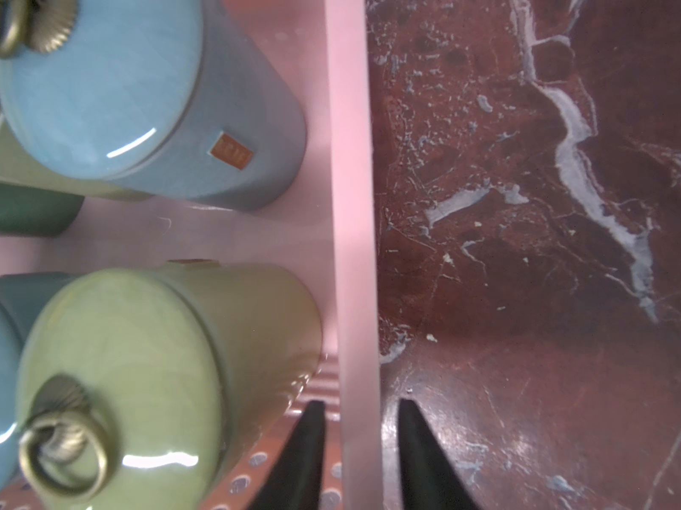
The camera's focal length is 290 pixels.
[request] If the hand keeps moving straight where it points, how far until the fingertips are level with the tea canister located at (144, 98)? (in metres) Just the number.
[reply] 0.030
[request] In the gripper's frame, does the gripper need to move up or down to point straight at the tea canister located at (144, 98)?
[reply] up
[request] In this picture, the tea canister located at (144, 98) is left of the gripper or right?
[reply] left
